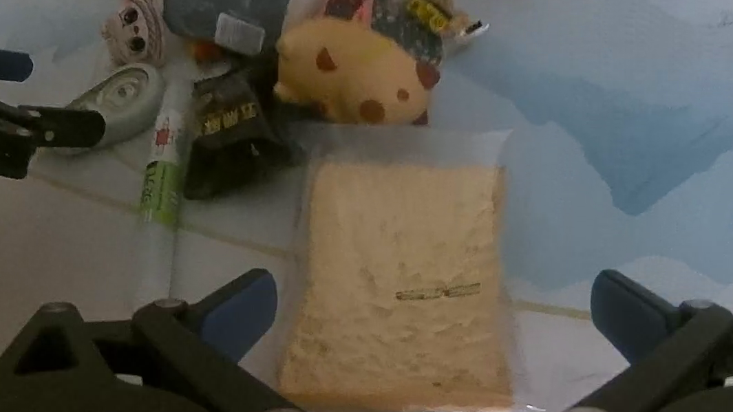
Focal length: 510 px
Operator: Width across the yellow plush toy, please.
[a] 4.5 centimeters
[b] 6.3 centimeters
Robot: a
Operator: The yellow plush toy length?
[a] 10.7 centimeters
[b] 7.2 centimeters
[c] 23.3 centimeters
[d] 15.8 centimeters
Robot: b
